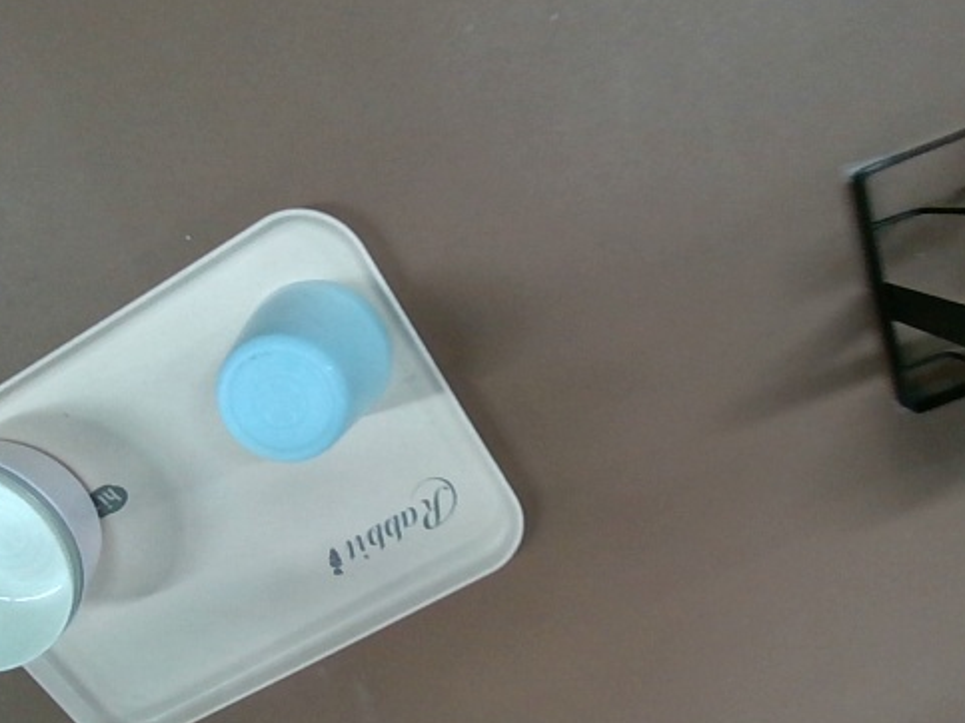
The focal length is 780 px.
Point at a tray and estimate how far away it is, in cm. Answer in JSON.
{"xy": [248, 566], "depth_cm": 44.3}
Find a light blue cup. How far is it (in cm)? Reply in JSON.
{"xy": [306, 370], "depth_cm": 31.4}
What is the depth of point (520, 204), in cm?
37.6
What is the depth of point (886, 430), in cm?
42.3
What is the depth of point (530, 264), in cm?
38.7
